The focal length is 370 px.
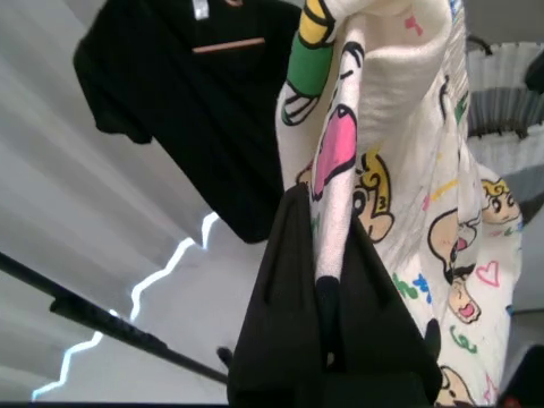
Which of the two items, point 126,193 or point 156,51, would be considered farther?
point 126,193

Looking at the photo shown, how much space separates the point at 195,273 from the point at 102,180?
1.700 feet

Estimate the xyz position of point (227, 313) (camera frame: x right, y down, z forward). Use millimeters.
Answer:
(-162, 396, 1331)

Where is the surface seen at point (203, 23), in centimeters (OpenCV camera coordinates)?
(-9.9, -26.1, 53.2)

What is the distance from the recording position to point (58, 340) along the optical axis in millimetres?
1403

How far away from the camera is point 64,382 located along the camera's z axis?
4.603 ft

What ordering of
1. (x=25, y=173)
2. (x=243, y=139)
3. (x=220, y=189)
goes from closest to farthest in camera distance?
(x=243, y=139) → (x=220, y=189) → (x=25, y=173)

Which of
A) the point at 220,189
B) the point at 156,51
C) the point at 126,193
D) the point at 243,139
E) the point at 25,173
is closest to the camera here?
the point at 156,51

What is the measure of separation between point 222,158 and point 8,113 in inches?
25.08

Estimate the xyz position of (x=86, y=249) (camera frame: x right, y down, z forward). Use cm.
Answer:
(-65.1, 16.2, 129.8)

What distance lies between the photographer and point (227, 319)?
1316mm

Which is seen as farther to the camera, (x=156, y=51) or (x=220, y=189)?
(x=220, y=189)

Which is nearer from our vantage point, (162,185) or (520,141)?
(520,141)

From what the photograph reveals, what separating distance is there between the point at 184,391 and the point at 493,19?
6.018 ft

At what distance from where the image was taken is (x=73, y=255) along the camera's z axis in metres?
1.27

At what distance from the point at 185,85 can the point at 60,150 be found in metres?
0.66

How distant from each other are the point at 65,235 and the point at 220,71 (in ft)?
3.03

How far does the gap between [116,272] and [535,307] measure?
139.2cm

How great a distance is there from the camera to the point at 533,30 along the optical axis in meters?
1.39

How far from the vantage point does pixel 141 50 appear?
1.896 feet

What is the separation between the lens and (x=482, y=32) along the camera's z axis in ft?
4.96

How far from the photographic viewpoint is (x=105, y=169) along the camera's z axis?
119.2 cm

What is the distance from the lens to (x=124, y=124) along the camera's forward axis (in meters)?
0.70
